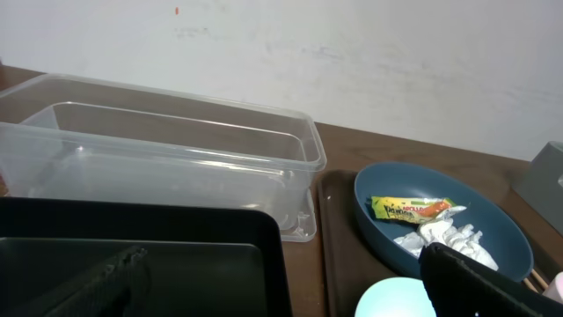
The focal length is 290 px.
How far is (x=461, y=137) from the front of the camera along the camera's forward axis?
2.089ft

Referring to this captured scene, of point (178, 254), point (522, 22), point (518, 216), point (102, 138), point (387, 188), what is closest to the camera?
point (102, 138)

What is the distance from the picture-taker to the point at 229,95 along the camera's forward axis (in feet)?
1.949

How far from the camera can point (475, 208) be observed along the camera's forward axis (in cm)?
38.2

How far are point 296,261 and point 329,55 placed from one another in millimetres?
404

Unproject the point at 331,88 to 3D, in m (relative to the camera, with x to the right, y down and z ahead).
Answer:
(0.096, -0.143, 0.584)

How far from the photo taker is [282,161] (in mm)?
265

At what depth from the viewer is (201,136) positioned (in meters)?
0.385

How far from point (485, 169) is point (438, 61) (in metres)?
0.244

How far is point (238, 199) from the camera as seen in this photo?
0.297 m

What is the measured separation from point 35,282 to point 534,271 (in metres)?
0.526

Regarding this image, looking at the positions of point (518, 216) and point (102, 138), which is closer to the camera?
point (102, 138)

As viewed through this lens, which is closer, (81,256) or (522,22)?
(81,256)

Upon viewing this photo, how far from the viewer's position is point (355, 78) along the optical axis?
573mm

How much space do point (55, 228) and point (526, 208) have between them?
66.7 centimetres

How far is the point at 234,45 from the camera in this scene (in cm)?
54.3

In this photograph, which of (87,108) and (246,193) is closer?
(246,193)

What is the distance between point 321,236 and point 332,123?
33.6 centimetres

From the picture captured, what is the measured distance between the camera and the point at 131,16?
1.704ft

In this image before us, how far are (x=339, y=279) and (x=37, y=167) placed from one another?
12.15 inches

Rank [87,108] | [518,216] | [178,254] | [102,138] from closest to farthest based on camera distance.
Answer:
[102,138] < [178,254] < [87,108] < [518,216]

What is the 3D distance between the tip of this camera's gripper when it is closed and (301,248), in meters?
0.231

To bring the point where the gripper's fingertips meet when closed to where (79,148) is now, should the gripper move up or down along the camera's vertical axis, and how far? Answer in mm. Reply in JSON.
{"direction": "up", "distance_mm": 43}

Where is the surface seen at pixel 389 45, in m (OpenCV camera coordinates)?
(0.200, -0.215, 0.540)

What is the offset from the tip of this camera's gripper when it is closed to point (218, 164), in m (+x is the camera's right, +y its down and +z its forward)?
(-0.059, -0.028, 0.169)

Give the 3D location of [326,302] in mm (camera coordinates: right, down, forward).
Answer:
(41, 136, 269)

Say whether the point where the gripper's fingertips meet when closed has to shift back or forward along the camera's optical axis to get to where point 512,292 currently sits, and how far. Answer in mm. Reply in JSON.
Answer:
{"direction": "back", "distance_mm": 32}
